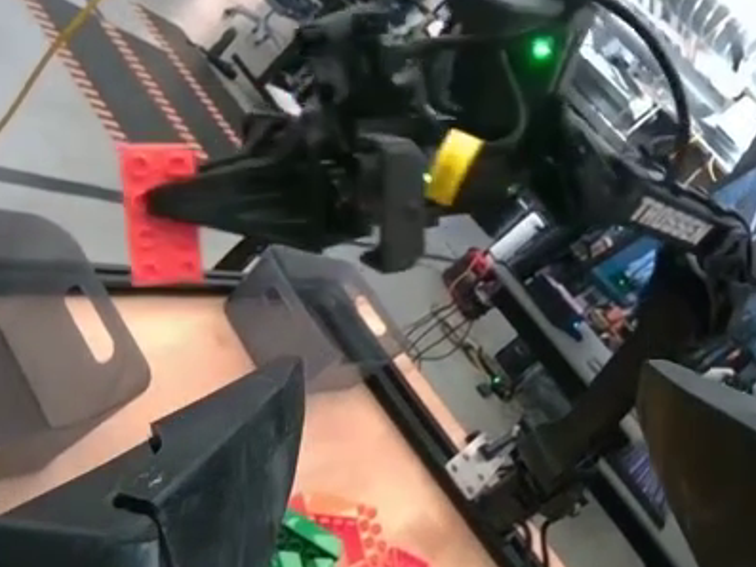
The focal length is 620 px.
[request] What 3D move, in the hand's own frame, puts the fingertips on the green block at pixel (318, 566)? Reply in plain English.
[reply] Move 0.08 m left, 0.29 m down and 0.26 m forward.
